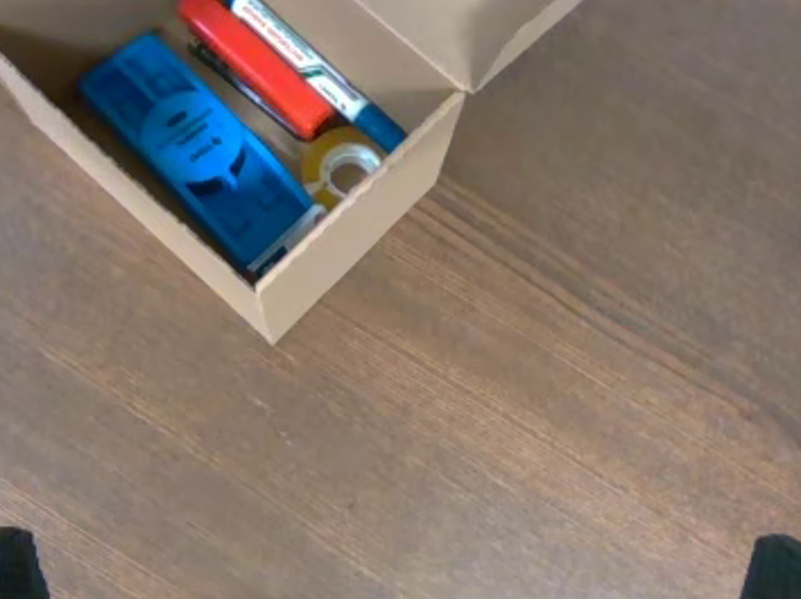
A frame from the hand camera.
To point the jaws dead-on at the blue-capped marker at (320, 73), how much should they move horizontally and vertically in the gripper frame (millimeters)? Format: JSON Count right and up as positive.
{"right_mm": -44, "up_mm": 16}
how much distance between gripper fingers and the yellow tape roll
Give it in millimeters. Format: JSON
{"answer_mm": 342}
Distance of the blue-capped marker at (320, 73) from the lens (millimeters)? Format: JSON
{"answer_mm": 399}
